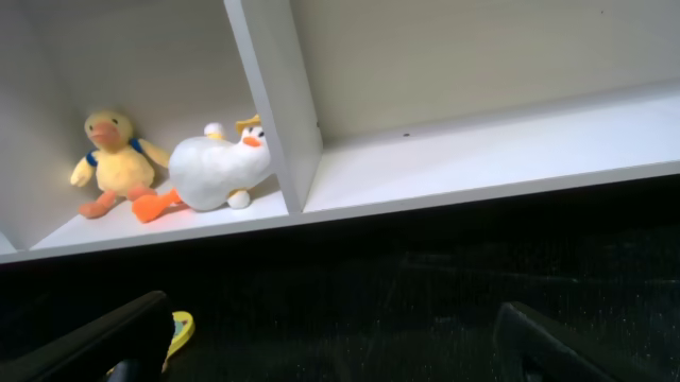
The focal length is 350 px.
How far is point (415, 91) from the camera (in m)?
0.452
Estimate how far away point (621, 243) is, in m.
0.322
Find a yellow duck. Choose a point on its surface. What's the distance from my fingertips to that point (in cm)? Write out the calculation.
Where the fingertips would meet: pixel (339, 301), depth ~ 9.9 cm
Yellow duck: pixel (121, 165), depth ~ 42.5 cm
Forward = object depth - fingertip depth = 42.5 - 9.9 = 32.6 cm
Right of the fingertips ~ -26.6 cm
Down from the fingertips ~ -6.7 cm
Total distance = sqrt(forward**2 + right**2 + down**2) = sqrt(32.6**2 + (-26.6)**2 + (-6.7)**2) = 42.6 cm
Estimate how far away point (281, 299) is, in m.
0.352
